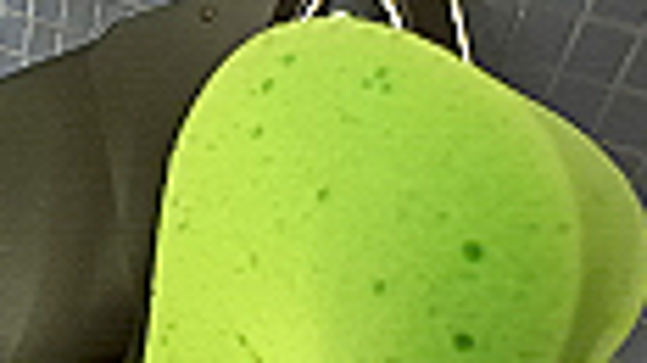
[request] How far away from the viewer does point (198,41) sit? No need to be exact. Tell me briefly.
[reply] The camera sees point (198,41) at a depth of 30 cm.
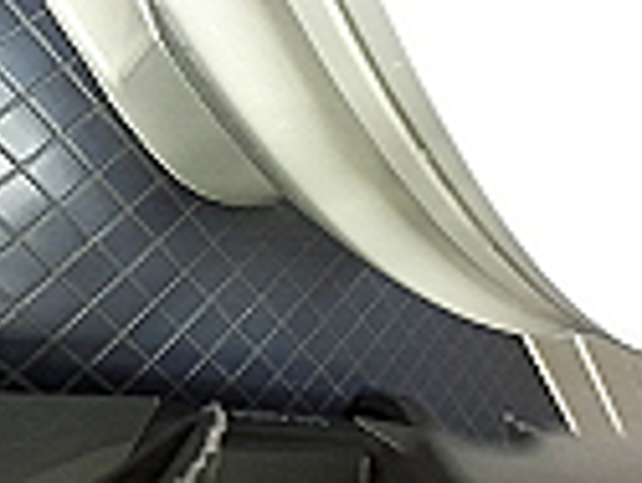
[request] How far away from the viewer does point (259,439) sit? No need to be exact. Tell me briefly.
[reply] The camera sees point (259,439) at a depth of 40 cm.
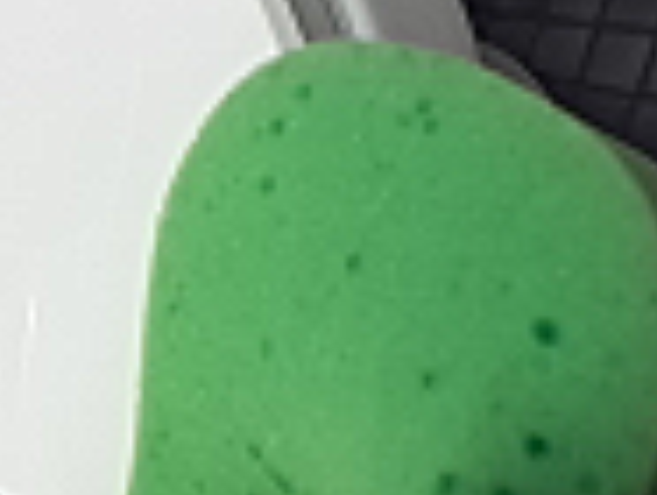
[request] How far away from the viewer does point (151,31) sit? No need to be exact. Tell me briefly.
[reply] The camera sees point (151,31) at a depth of 21 cm.
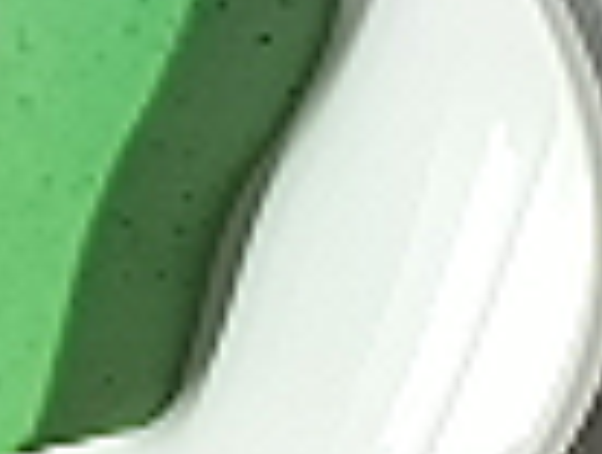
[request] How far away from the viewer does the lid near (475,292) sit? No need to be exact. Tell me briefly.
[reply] The camera sees the lid near (475,292) at a depth of 23 cm.
